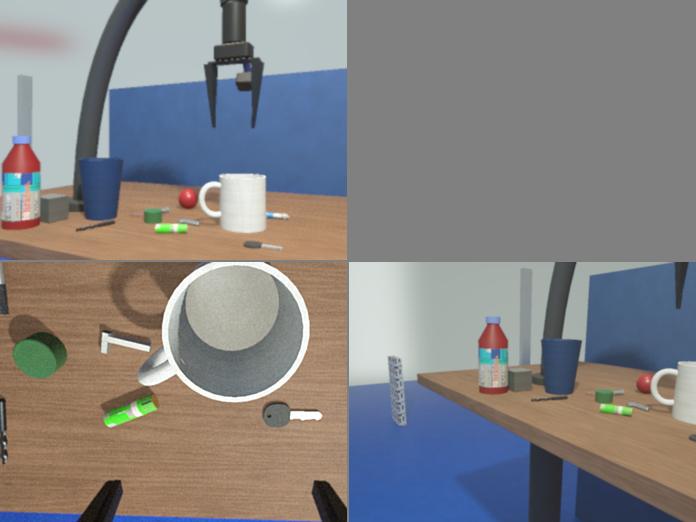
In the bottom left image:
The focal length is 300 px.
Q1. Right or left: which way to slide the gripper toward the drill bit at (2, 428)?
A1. left

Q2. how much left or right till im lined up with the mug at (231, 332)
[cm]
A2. right: 1.1cm

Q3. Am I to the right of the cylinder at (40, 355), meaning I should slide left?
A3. yes

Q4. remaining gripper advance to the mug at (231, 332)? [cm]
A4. ~16.4cm

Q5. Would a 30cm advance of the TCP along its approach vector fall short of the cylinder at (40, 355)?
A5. no

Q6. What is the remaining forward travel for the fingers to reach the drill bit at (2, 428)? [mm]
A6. ~165mm

